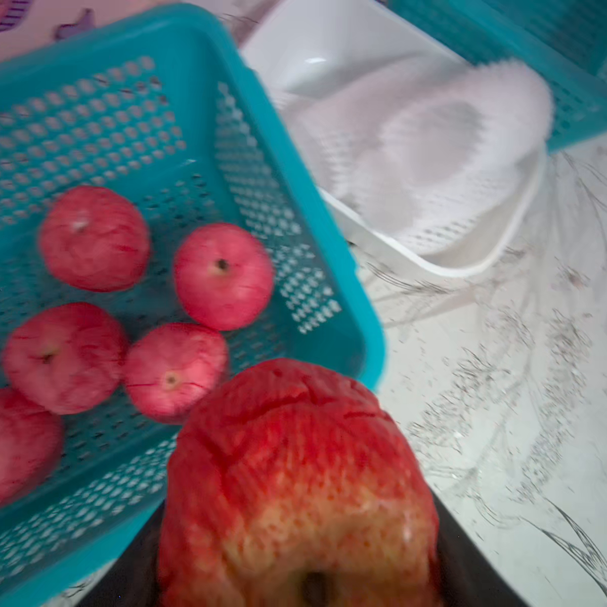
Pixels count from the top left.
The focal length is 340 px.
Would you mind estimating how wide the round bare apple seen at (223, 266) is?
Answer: 65 millimeters
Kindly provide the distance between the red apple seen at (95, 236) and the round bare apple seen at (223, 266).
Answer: 86 millimeters
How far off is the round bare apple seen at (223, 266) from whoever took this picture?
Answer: 225 millimeters
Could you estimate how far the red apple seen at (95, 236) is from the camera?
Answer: 224 millimeters
